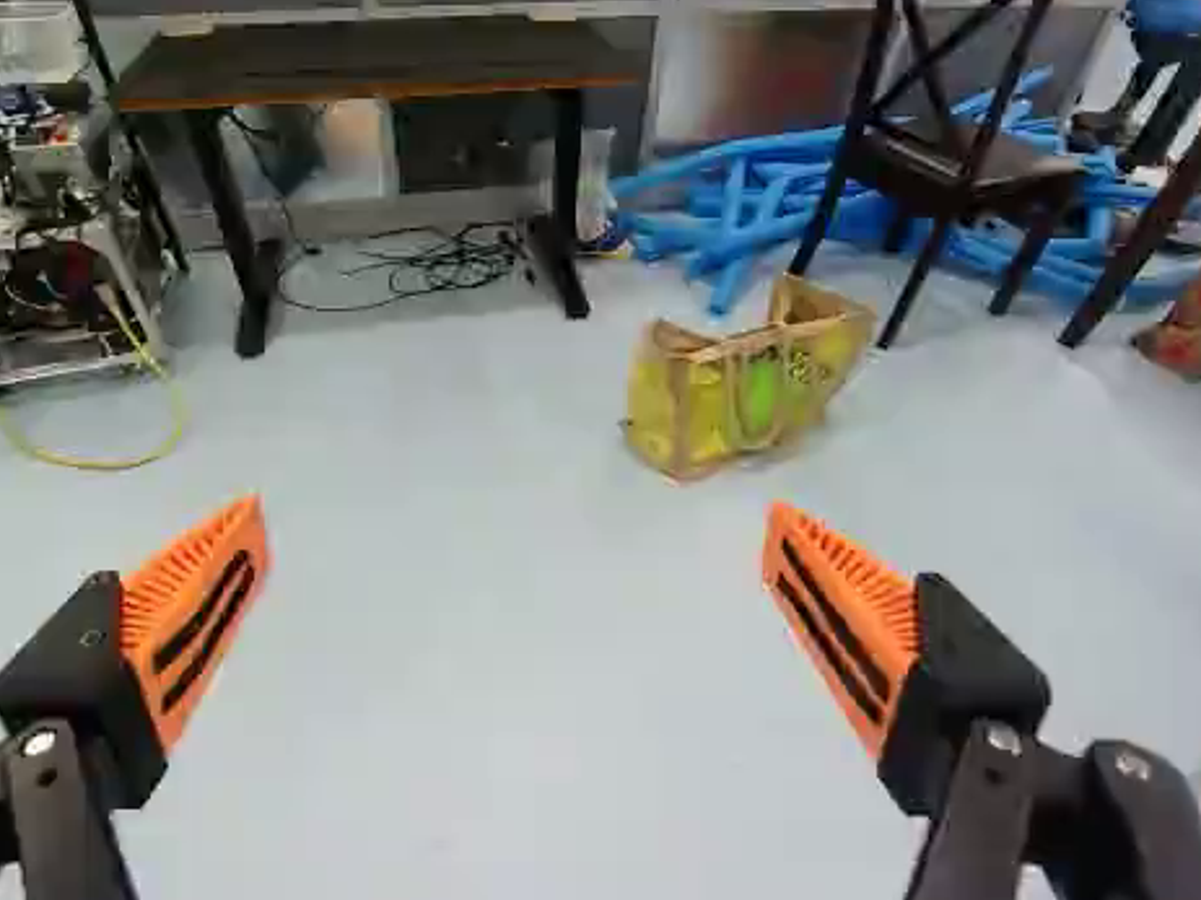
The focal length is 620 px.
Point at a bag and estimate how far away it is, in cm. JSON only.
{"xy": [748, 385], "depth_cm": 127.2}
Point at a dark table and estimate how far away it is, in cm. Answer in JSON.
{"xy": [367, 63], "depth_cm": 138.0}
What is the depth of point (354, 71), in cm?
132.8
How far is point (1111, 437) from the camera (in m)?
1.430
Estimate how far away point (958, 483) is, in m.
1.324
